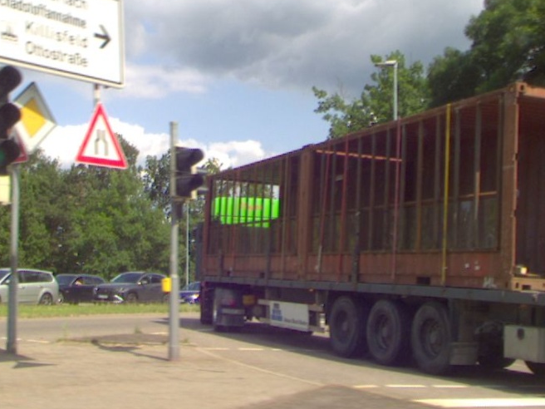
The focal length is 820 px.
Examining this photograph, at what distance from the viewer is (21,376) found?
979 centimetres

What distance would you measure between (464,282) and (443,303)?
2.00 ft

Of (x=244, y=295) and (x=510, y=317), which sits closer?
(x=510, y=317)

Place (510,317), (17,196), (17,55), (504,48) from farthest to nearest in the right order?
(504,48) → (17,196) → (510,317) → (17,55)

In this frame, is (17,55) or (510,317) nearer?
(17,55)

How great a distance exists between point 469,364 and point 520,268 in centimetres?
170

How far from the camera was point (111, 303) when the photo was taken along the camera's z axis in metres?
32.0

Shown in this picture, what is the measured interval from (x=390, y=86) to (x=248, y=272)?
1808 centimetres

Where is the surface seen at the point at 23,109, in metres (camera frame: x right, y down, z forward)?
(-2.80, -1.03, 8.97)

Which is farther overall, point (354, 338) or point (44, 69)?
point (354, 338)

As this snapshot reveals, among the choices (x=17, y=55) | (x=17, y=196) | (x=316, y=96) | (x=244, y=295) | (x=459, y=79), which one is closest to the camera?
(x=17, y=55)

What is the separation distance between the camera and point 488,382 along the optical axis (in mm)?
11660

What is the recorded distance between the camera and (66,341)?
14843 millimetres

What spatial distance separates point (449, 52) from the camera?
29299mm

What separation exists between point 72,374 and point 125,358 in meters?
2.39

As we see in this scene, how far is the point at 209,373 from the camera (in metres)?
10.9

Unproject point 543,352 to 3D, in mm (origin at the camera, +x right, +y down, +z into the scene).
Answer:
(3236, 1722, 10106)

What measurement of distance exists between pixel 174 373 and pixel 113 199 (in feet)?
227

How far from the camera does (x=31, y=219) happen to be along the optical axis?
246 feet

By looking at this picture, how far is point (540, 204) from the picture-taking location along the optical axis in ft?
45.1

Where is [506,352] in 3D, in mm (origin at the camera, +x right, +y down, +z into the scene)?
(3783, 2338, 13683)

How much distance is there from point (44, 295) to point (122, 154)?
2134 cm

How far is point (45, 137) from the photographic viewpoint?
363 inches
